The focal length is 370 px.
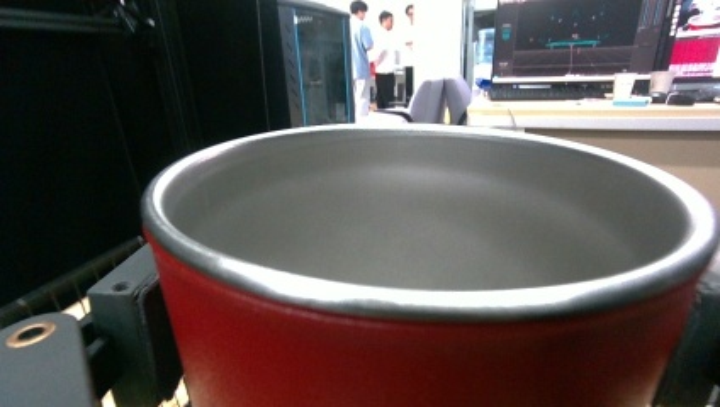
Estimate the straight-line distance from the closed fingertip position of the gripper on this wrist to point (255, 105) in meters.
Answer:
1.222

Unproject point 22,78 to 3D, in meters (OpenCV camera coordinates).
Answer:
(-0.845, -0.313, 0.922)

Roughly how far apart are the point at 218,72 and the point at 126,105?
12.13 inches

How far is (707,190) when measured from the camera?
1176 millimetres

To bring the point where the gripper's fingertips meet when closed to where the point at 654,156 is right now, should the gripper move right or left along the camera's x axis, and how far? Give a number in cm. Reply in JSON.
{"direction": "right", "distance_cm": 94.9}

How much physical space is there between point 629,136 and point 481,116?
46.8cm

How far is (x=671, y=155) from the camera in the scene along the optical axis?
3.841 feet

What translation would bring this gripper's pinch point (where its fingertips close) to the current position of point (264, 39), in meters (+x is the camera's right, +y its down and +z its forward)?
(-0.309, -0.523, 1.050)

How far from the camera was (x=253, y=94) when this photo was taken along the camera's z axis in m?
1.219

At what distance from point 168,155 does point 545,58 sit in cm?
154.3

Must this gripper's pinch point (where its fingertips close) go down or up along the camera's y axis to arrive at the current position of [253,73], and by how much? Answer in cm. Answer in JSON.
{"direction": "up", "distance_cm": 42.6}

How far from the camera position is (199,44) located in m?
1.211

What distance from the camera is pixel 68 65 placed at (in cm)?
101.3

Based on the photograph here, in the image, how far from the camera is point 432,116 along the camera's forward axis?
3.363 meters

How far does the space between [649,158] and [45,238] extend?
184.3 centimetres

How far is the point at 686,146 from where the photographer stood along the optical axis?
1.149 meters

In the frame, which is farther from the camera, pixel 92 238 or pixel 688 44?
pixel 688 44

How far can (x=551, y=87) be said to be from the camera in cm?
151.2

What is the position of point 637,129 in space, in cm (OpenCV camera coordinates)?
(88.1, -23.3, 115.9)

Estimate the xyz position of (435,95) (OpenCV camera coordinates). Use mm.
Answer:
(685, -965, 3309)

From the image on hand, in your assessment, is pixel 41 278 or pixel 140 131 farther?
pixel 140 131

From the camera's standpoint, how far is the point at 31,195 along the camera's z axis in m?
0.976

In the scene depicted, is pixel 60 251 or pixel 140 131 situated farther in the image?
pixel 140 131

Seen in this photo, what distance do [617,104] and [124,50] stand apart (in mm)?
1604

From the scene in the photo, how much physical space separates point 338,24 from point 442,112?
6.510ft
